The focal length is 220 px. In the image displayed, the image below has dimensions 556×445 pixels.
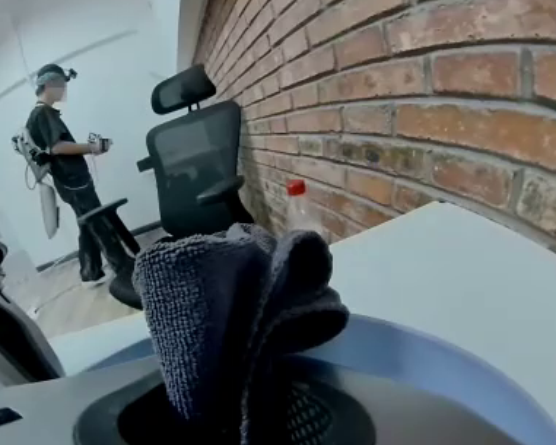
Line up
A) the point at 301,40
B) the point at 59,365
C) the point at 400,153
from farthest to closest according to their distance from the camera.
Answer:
1. the point at 301,40
2. the point at 400,153
3. the point at 59,365

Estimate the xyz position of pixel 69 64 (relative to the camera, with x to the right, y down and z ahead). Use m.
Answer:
(-1.820, -1.560, 1.248)

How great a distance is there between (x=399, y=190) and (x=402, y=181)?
15 mm

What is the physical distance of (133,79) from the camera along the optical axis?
5.306 feet

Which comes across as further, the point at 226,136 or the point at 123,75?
the point at 123,75

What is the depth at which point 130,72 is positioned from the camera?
1581 mm

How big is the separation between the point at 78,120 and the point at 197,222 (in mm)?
1878

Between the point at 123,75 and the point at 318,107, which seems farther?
the point at 123,75

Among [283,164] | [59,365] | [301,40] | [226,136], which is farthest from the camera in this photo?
[226,136]

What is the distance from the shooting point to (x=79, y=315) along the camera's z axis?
1031 millimetres

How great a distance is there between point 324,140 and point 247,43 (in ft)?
1.53

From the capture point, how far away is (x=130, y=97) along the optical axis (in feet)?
5.45

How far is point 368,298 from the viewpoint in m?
0.16

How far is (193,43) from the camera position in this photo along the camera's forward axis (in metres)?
1.05

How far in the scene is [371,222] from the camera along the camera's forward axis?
42.3 cm

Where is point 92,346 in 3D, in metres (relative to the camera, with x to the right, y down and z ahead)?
(-0.148, 0.103, 0.124)

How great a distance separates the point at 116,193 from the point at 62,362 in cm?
232.0

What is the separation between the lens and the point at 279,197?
817mm

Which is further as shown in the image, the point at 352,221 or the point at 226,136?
the point at 226,136

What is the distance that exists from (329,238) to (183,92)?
878mm

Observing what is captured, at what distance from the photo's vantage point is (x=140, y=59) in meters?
1.58

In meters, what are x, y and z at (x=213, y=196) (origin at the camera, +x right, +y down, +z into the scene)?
(-0.154, -0.066, 0.522)

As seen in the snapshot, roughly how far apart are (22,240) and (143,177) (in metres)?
1.66
